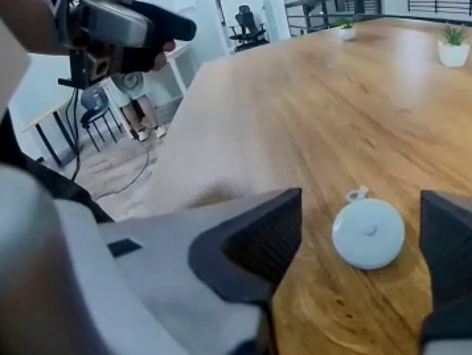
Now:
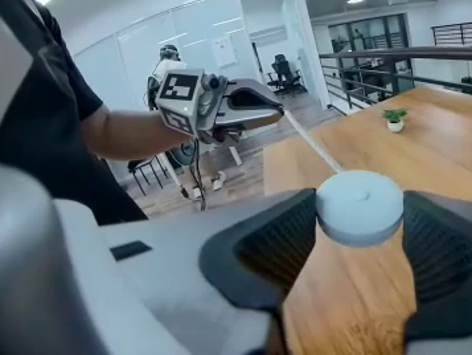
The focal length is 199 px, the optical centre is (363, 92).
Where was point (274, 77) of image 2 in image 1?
[237, 31]
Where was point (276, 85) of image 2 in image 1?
[240, 39]
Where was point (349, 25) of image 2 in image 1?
out of view
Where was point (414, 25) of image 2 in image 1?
out of view
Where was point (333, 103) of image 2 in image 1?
hidden
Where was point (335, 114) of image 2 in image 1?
hidden
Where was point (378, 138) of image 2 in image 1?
[328, 46]
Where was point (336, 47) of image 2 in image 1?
[306, 3]
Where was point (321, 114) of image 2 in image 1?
hidden
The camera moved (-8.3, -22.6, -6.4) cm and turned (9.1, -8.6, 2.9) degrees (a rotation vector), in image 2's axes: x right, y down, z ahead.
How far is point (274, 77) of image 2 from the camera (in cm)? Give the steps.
Same point in image 1: (237, 31)
Lens distortion: too large to triangulate
Depth ~ 540.2 cm
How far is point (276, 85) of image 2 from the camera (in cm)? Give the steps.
Same point in image 1: (240, 39)
Lens distortion: too large to triangulate
Depth ~ 536.7 cm
